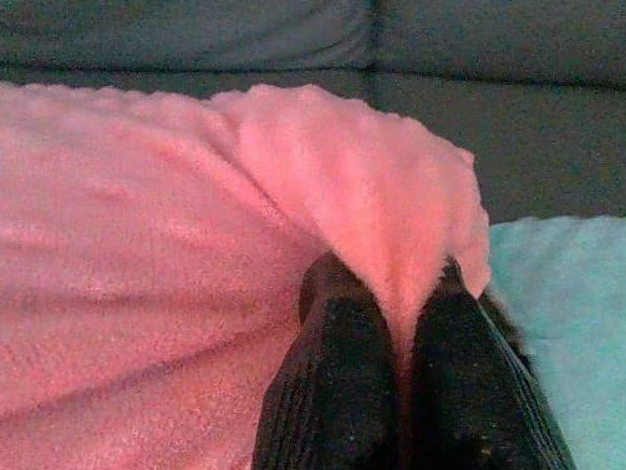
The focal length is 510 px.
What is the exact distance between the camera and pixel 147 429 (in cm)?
8.6

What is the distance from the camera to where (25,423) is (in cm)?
8.5

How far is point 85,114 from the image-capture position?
0.450 feet

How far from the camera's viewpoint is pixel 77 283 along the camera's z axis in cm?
9.8

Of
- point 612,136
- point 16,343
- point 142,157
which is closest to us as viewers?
point 16,343

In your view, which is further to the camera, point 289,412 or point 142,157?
point 142,157

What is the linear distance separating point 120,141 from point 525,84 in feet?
1.288

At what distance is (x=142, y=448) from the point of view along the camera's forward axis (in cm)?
8.5

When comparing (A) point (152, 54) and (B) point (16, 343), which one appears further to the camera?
(A) point (152, 54)

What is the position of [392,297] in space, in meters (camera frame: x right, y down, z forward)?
(0.012, 0.009, 0.073)

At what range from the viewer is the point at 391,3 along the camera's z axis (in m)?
0.405

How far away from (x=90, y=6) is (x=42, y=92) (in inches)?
10.33

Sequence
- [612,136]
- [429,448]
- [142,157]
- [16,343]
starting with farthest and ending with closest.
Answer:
[612,136] > [142,157] > [16,343] > [429,448]

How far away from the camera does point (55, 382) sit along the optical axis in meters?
0.088

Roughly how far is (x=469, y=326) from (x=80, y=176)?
95mm

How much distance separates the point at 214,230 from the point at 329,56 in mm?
354

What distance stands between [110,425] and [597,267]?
21.3 centimetres

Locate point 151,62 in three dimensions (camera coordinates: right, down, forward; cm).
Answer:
(-13.0, -13.9, 41.3)

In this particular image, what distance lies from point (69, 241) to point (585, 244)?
21.8 centimetres

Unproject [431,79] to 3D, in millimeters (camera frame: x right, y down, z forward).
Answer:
(100, -132, 419)

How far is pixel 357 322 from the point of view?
0.068 m

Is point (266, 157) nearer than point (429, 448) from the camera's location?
No

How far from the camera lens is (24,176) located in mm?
120
